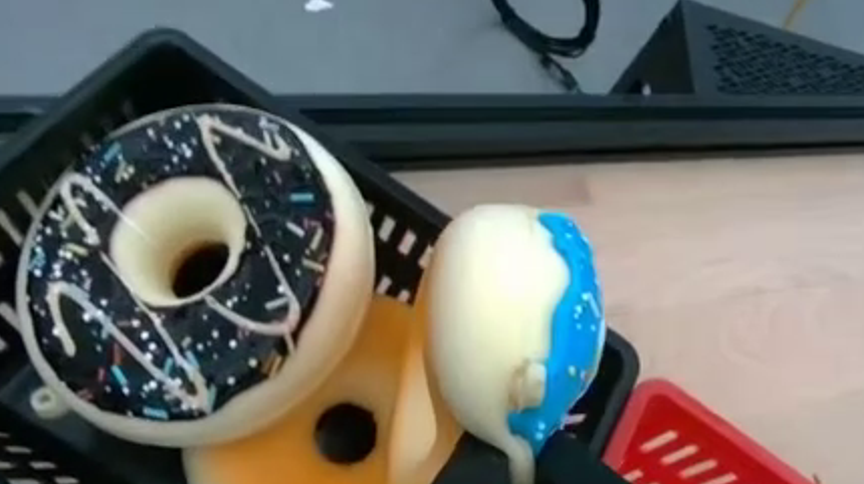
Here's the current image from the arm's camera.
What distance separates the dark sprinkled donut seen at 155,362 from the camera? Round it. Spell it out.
fourteen centimetres
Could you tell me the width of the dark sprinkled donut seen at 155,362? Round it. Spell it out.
seven centimetres
